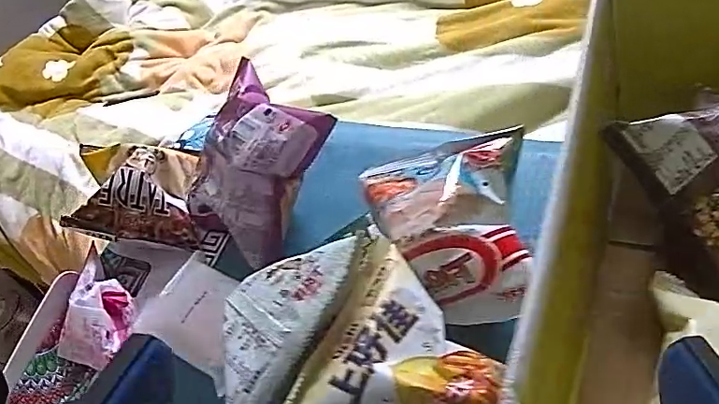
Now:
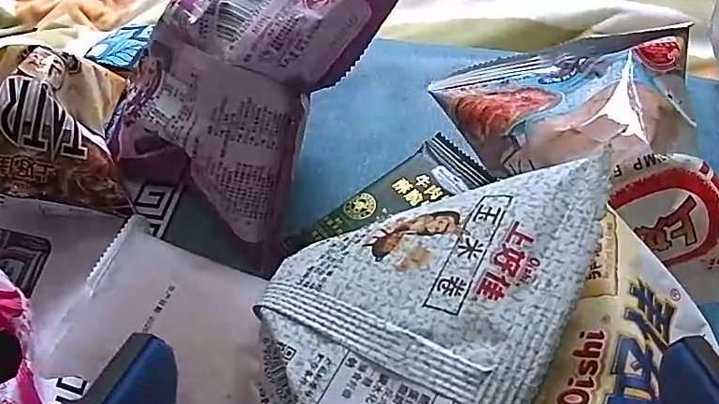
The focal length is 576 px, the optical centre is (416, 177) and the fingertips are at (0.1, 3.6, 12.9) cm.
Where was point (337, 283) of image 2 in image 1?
[251, 289]
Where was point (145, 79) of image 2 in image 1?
[201, 169]
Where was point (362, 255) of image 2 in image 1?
[263, 277]
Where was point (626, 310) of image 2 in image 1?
[372, 314]
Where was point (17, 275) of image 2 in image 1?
[128, 283]
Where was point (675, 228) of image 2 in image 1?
[454, 272]
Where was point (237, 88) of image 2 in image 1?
[241, 181]
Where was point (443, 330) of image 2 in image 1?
[277, 312]
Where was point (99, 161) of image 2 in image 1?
[177, 217]
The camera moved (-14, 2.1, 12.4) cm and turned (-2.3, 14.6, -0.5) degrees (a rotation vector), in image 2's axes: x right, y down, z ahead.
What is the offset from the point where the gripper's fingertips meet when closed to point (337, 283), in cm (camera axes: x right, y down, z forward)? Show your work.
In image 1: (251, 289)
Lens distortion: small
With the camera's turn undone = (251, 289) rotated by (2.3, -14.6, 0.5) degrees = (77, 274)
Shift in x = 77 - 337 = -260 px
Pixels from centre = 77 - 416 = -339 px
Depth = (focal length * move right - pixels from centre * move ahead) / shift = (576 * (-14) - (-339) * 12.4) / (-260) = (-8064 - (-4203.6)) / (-260) = -3860.4 / (-260) = 14.8 cm
Right of the camera = (x - centre x) * depth / focal length = (337 - 416) * 14.8 / 576 = -2.0 cm
Down from the camera = (y - centre y) * depth / focal length = (283 - 177) * 14.8 / 576 = 2.7 cm
From the fingertips = (right, down, depth) - fingertips = (-2.0, 2.7, 14.8) - (0.1, 3.6, 12.9) = (-2.1, -0.9, 1.9) cm
If I closed now, would that point be between the fingertips? no
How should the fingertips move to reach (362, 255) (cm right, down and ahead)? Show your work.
In image 1: (263, 277)
Lens distortion: small
With the camera's turn undone = (263, 277) rotated by (2.3, -14.6, 0.5) degrees = (91, 261)
Shift in x = 91 - 362 = -271 px
Pixels from centre = 91 - 416 = -325 px
Depth = (focal length * move right - pixels from centre * move ahead) / shift = (576 * (-14) - (-325) * 12.4) / (-271) = (-8064 - (-4030)) / (-271) = -4034 / (-271) = 14.9 cm
Right of the camera = (x - centre x) * depth / focal length = (362 - 416) * 14.9 / 576 = -1.4 cm
Down from the camera = (y - centre y) * depth / focal length = (255 - 177) * 14.9 / 576 = 2.0 cm
From the fingertips = (right, down, depth) - fingertips = (-1.4, 2.0, 14.9) - (0.1, 3.6, 12.9) = (-1.5, -1.6, 2.0) cm
If I closed now, would that point be between the fingertips? no
